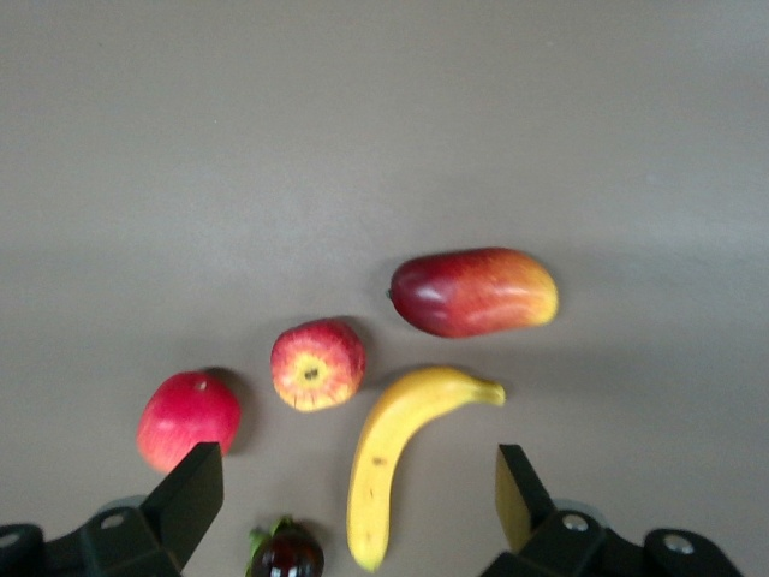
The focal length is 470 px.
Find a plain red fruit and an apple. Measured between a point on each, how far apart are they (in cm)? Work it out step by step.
Plain red fruit: pixel (476, 291), depth ≈ 32.5 cm
Apple: pixel (319, 355), depth ≈ 33.4 cm
Difference in the image plane ≈ 12.0 cm
Depth difference = 33.4 − 32.5 = 0.9 cm
Distance = √(difference in the image plane² + depth difference²) = √(12.0² + 0.9²) = 12.0 cm
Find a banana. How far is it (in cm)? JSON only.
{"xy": [425, 393], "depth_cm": 35.7}
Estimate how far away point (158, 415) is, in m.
0.35
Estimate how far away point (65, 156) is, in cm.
40.4
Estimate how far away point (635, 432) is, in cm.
37.6
